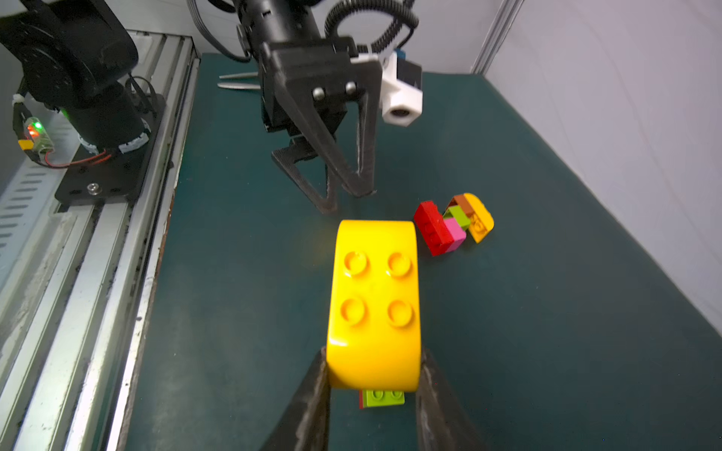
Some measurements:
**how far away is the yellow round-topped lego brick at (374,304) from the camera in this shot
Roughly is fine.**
89 mm

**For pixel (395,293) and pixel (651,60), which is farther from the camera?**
Pixel (651,60)

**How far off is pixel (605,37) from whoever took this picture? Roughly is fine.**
467 mm

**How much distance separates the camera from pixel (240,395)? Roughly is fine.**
223 mm

